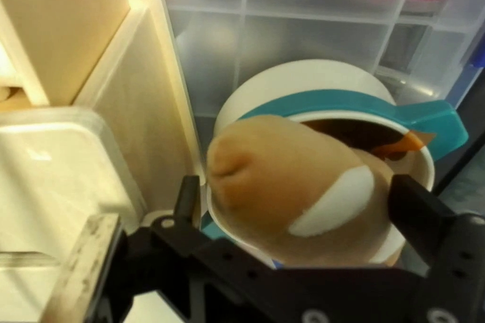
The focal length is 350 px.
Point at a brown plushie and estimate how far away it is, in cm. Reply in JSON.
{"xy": [300, 186], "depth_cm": 13.8}
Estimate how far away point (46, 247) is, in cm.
14.3
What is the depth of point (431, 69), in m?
0.214
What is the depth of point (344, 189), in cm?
14.1
